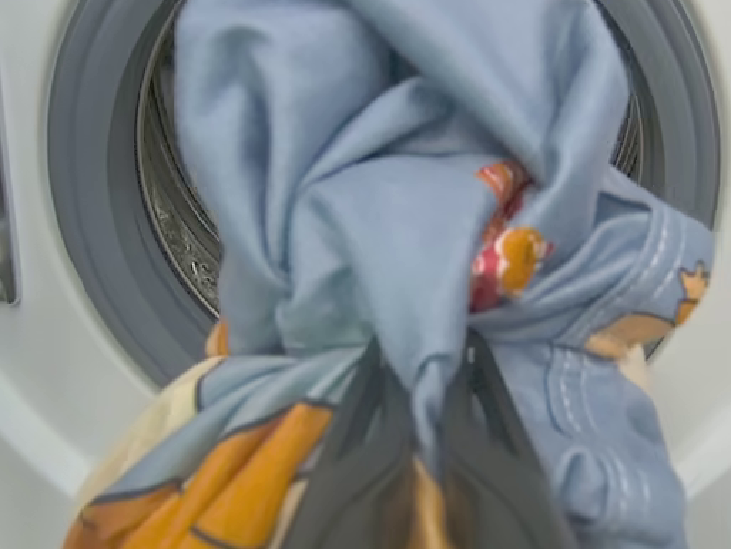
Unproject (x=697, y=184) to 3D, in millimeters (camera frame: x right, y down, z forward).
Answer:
(153, -41, 308)

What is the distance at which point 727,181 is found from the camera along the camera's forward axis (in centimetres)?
30.8

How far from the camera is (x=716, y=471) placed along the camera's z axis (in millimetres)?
369

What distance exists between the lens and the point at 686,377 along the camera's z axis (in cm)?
36.1

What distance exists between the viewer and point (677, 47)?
0.279m

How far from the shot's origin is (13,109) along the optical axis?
0.994ft

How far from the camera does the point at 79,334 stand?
36.0 cm

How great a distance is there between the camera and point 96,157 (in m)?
0.315

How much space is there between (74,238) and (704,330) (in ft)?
1.014

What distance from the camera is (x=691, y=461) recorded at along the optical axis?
0.374 meters

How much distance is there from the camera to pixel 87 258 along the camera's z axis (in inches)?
13.33

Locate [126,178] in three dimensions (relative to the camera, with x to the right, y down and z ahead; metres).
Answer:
(-0.112, -0.045, 0.339)

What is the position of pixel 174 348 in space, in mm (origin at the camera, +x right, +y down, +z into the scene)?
(-98, 38, 379)
